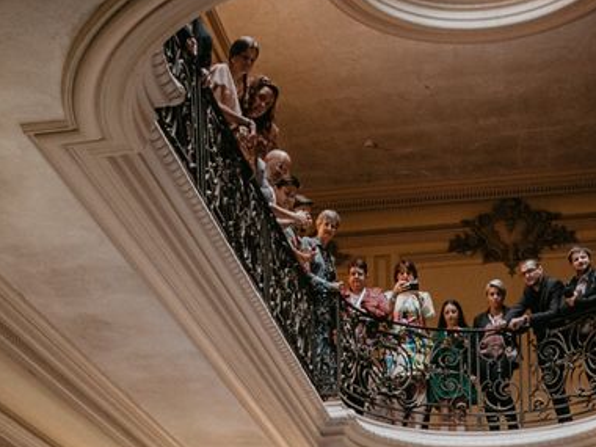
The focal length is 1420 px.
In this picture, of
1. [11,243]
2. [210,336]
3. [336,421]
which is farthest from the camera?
[336,421]

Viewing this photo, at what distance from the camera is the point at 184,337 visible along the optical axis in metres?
8.70

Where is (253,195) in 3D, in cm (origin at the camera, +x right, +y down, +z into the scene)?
(-29, -18, 913)

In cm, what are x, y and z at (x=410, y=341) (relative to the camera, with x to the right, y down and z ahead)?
(97, 102, 1229)

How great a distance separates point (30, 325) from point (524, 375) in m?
8.48

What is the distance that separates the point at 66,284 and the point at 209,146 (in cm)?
112

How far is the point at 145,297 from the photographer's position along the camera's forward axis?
8099mm

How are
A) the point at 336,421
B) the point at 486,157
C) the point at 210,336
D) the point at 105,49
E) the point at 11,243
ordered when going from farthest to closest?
the point at 486,157 > the point at 336,421 > the point at 210,336 > the point at 11,243 > the point at 105,49

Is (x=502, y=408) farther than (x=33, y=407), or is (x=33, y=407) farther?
(x=502, y=408)

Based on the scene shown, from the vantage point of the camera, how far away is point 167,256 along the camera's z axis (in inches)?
304

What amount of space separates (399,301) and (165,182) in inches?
238

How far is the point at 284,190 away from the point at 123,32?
17.5ft

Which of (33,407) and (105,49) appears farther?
(33,407)

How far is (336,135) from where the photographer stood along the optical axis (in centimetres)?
1644

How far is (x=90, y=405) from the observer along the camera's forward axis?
965 cm

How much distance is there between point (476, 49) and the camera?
1494 cm

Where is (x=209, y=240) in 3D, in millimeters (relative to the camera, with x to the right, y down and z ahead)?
(-488, 95, 7841)

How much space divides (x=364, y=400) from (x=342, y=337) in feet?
2.08

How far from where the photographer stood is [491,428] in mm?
12358

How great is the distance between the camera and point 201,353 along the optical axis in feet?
29.4

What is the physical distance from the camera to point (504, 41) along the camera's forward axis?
14795 mm

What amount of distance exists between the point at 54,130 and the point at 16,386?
10.1 ft

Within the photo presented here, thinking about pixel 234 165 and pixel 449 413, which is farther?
pixel 449 413
